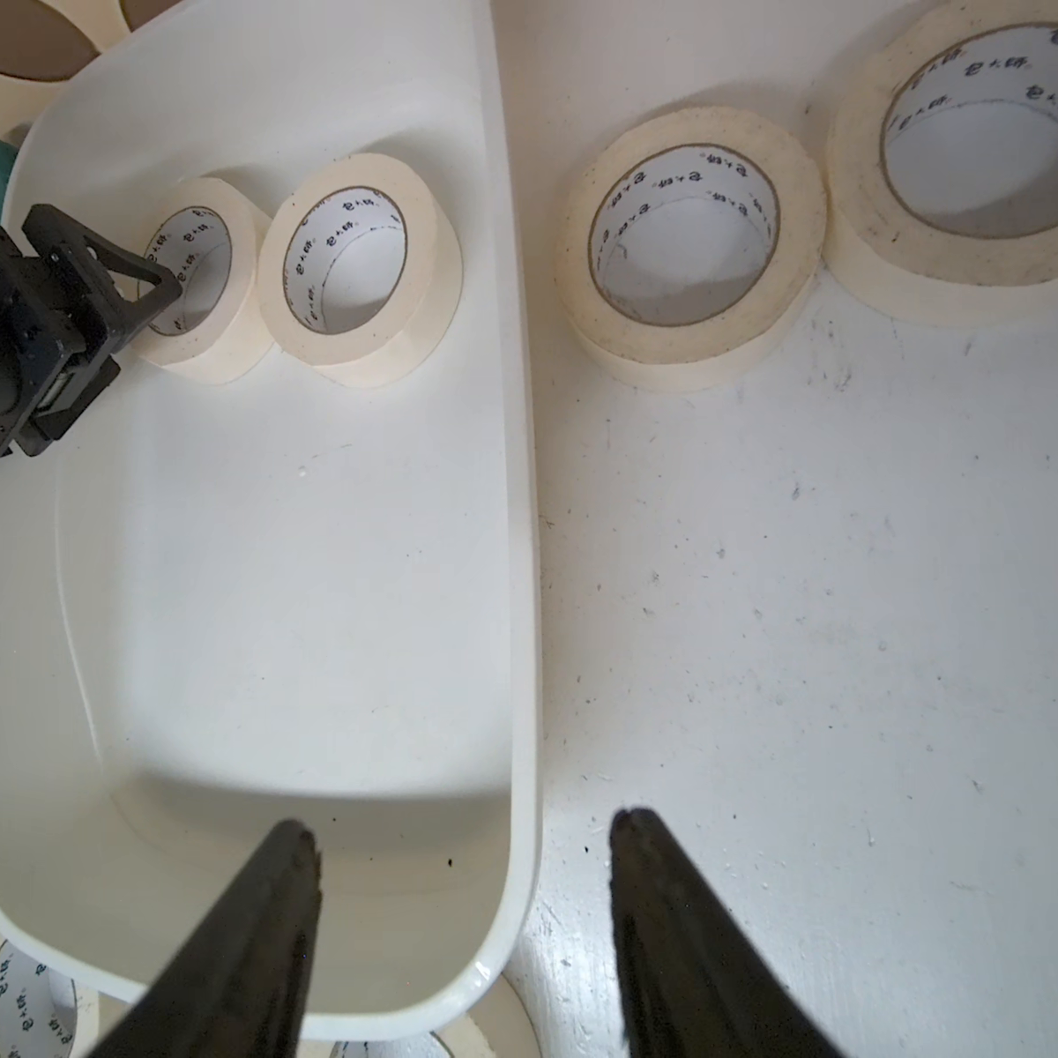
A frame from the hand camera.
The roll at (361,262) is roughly twelve centimetres across.
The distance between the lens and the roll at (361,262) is thirty-seven centimetres.
